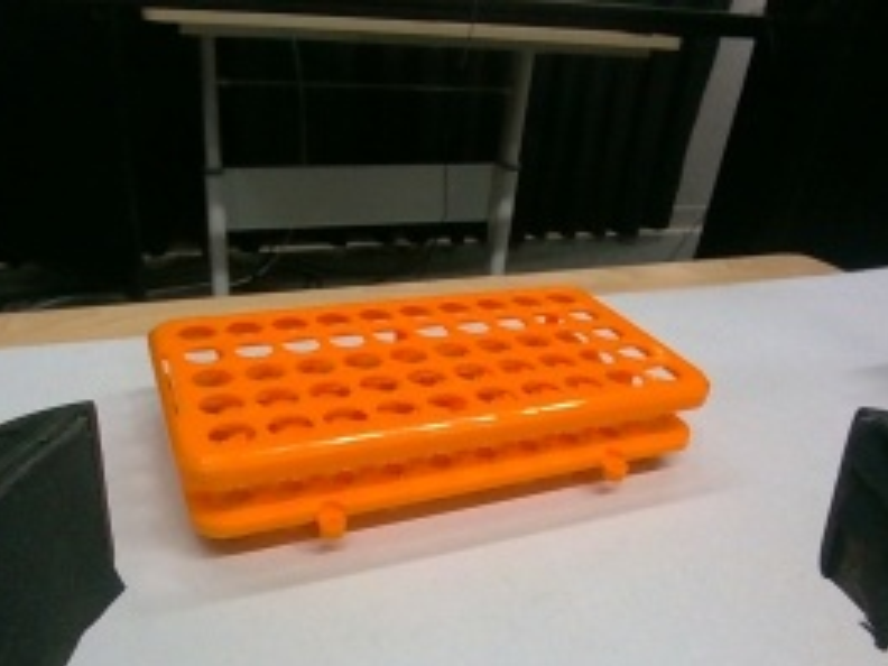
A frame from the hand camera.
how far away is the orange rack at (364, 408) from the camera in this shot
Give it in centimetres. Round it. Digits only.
30
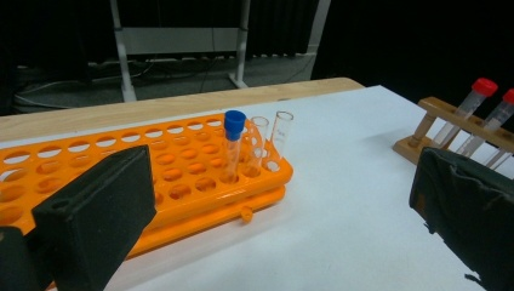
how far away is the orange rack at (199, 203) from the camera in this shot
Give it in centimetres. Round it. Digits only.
22
